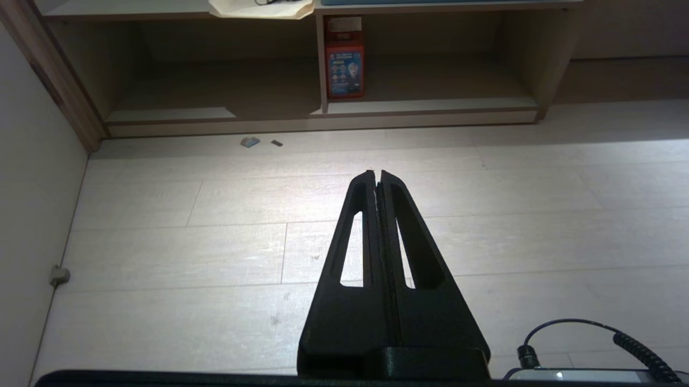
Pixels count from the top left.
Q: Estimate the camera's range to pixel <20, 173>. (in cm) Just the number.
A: 83.5
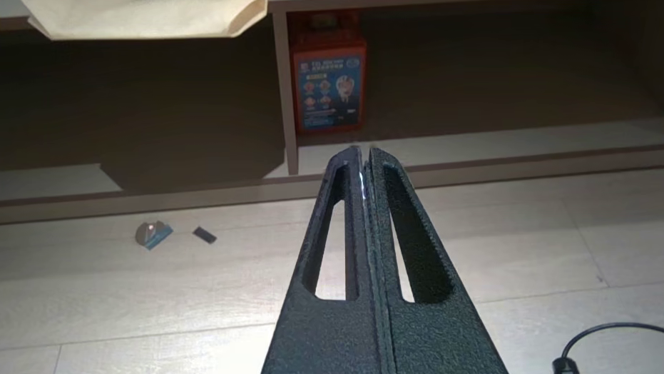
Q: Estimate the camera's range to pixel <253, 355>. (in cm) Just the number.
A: 72.6
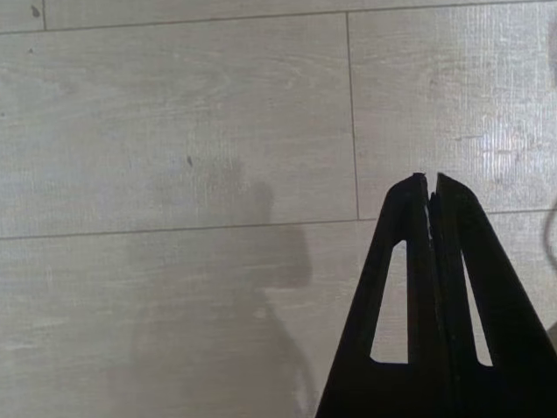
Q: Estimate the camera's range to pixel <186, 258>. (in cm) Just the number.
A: 58.1
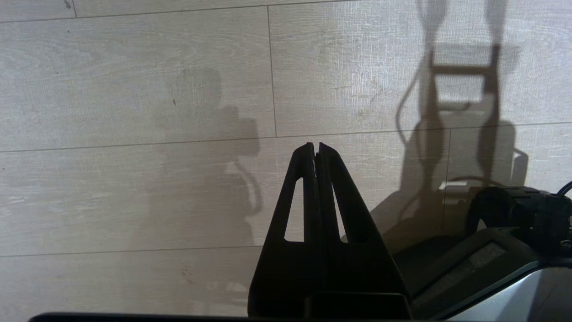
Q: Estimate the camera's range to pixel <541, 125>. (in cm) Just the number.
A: 47.3
